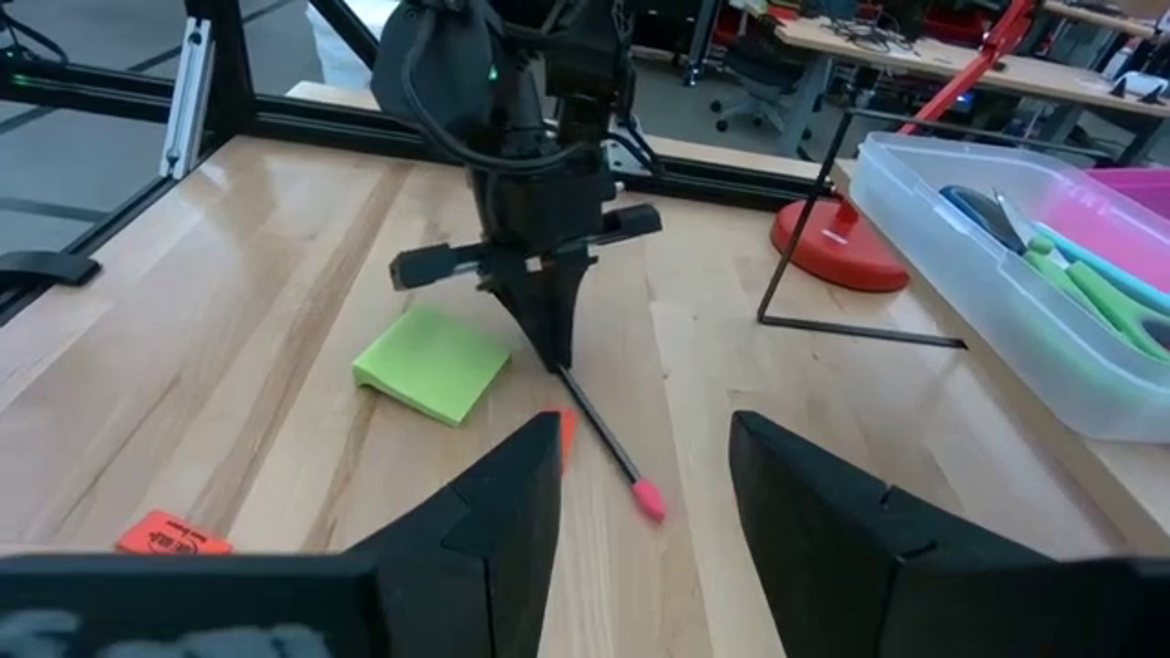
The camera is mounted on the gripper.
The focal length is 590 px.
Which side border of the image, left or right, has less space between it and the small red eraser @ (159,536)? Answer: left
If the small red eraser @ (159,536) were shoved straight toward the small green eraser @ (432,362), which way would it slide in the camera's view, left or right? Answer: right
